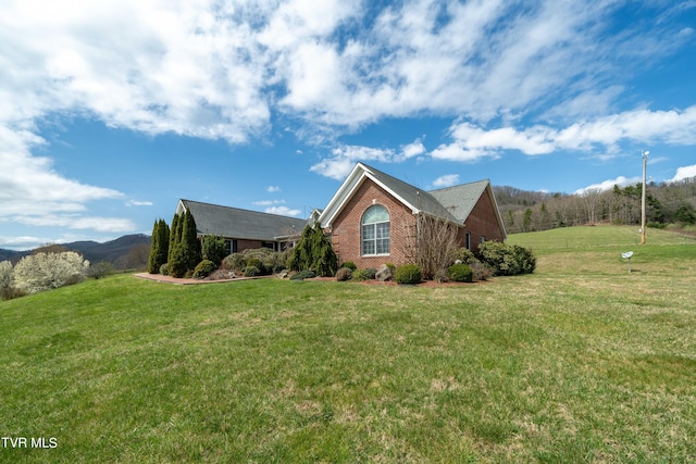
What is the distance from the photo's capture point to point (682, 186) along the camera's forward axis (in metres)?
56.2

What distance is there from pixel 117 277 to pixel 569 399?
27387mm

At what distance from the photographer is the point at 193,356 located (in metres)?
5.25

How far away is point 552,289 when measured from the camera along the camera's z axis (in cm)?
1089

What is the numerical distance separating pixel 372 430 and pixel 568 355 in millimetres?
3669

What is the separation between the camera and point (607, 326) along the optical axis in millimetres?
6184

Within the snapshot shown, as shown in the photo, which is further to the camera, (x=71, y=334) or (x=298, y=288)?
(x=298, y=288)

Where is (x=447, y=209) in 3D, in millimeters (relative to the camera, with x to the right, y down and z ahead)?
(6974, -1600, 21109)

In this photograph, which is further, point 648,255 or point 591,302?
point 648,255

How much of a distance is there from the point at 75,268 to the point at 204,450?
37.6 m

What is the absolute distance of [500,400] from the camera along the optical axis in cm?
361

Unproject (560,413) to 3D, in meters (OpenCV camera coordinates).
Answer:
(2.36, 2.02, 3.35)

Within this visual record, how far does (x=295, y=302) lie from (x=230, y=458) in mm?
6985

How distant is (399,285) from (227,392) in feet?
32.5

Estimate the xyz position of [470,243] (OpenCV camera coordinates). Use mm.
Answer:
(8333, 815, 20516)

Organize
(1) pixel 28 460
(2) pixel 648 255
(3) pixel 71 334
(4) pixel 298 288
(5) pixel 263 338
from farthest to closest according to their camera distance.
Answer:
(2) pixel 648 255 > (4) pixel 298 288 > (3) pixel 71 334 > (5) pixel 263 338 > (1) pixel 28 460

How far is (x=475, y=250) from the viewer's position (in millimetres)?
20484

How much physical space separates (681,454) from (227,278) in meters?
18.7

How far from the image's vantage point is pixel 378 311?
26.5 feet

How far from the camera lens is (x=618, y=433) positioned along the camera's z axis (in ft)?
9.78

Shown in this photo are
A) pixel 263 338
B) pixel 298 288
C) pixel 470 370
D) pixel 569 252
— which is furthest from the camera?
pixel 569 252

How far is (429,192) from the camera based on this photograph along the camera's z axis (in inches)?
936

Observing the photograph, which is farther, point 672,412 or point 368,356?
point 368,356
